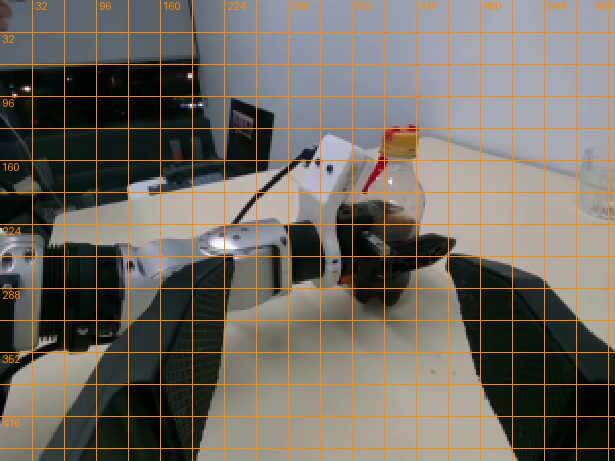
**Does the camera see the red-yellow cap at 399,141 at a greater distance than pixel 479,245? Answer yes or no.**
No

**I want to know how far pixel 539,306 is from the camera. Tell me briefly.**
Seen from the camera, pixel 539,306 lies at a depth of 69 millimetres.

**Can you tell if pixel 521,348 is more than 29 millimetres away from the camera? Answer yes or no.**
Yes

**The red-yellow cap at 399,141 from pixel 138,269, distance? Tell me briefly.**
The straight-line distance between the red-yellow cap at 399,141 and pixel 138,269 is 216 millimetres.

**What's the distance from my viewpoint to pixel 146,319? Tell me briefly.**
The distance between the lens and pixel 146,319 is 68 millimetres.

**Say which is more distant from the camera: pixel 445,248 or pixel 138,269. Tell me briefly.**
Between pixel 445,248 and pixel 138,269, the more distant from the lens is pixel 445,248.

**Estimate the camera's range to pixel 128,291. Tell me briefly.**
Pixel 128,291 lies at roughly 221 millimetres from the camera.

